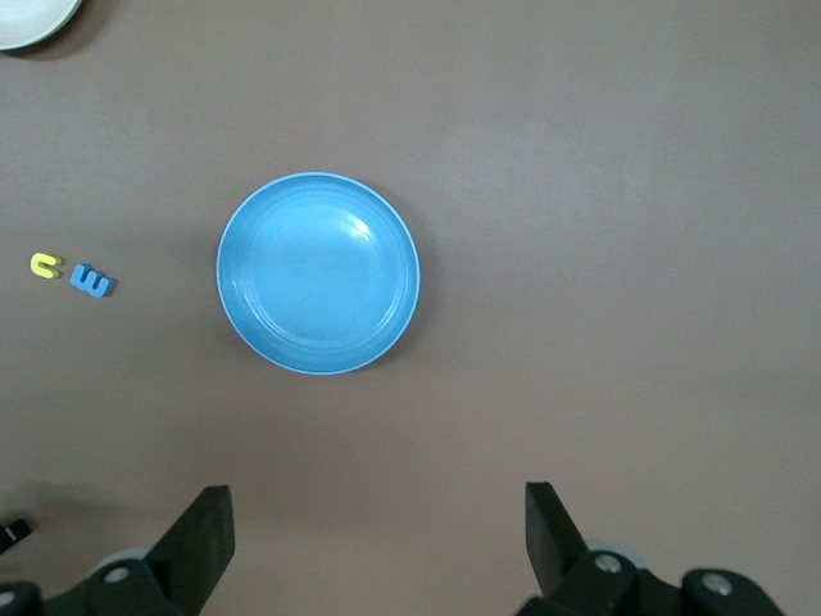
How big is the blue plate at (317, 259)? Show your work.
True span ≈ 19.8 cm
Edge pixels: (318, 172), (318, 374)
Apparent span = 374 - 172 = 202 px
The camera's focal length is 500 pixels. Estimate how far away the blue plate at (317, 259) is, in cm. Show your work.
Depth = focal length · true span / apparent span = 500 · 19.8 / 202 = 49.0 cm
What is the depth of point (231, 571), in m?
0.58
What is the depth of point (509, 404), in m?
0.53
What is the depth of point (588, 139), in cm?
47.4
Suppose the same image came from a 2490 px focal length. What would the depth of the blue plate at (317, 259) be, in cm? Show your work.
Depth = focal length · true span / apparent span = 2490 · 19.8 / 202 = 244.1 cm
